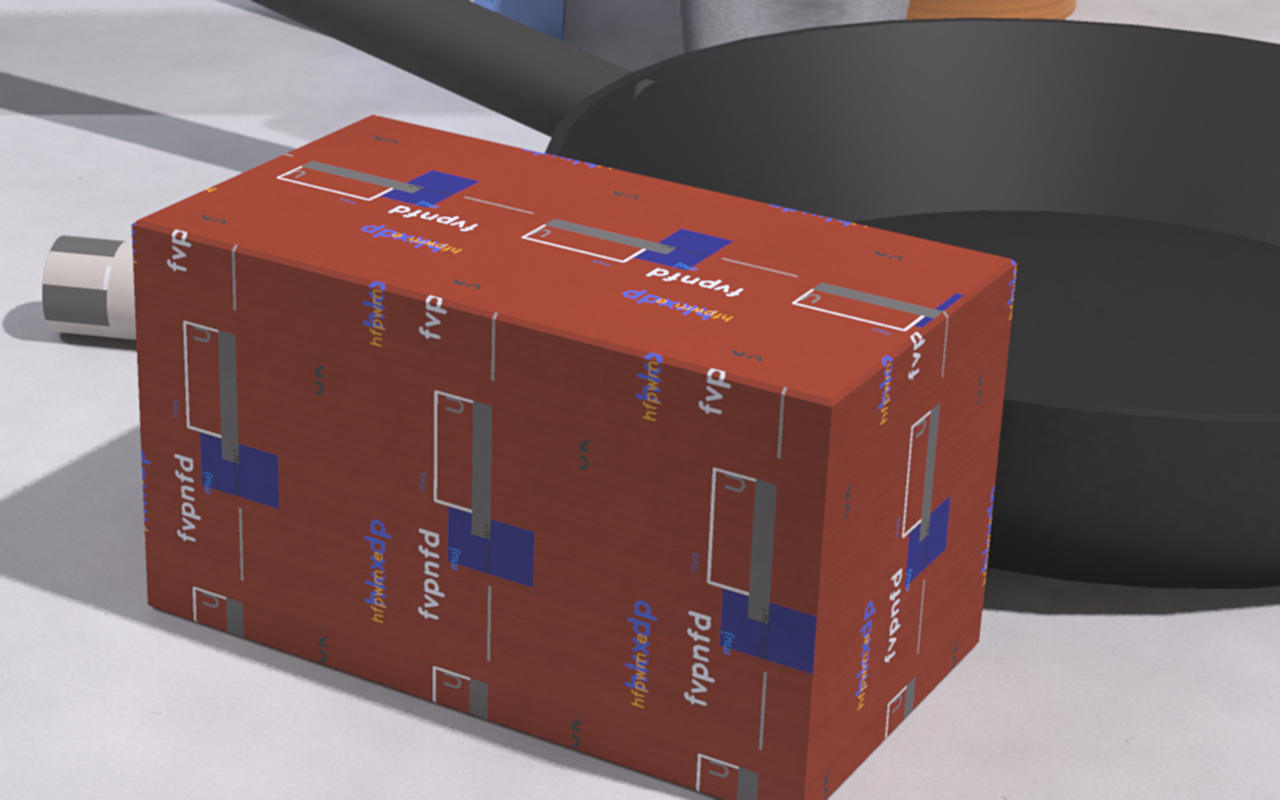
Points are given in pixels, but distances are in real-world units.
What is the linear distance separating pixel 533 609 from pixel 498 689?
0.018 metres

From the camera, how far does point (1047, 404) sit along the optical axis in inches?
18.33

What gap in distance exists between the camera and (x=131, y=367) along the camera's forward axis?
57.7cm

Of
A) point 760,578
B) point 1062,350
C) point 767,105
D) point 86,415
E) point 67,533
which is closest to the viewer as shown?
point 760,578

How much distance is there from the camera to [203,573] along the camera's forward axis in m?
0.472

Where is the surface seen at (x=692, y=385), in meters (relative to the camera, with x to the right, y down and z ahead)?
(0.008, -0.002, 0.406)

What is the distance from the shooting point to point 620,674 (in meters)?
0.432

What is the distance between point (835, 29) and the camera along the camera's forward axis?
0.666m

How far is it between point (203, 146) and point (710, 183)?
14.8cm

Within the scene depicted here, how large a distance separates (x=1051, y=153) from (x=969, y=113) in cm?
2.3

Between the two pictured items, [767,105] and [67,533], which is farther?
[767,105]

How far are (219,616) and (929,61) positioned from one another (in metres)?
0.274

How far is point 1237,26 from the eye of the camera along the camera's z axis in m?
0.842

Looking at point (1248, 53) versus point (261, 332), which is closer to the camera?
point (261, 332)

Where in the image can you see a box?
(574, 448)

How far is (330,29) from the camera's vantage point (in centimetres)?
65.7

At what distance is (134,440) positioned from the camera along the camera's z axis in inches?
21.42

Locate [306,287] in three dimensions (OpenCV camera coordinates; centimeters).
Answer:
(-5.3, -1.8, 43.7)
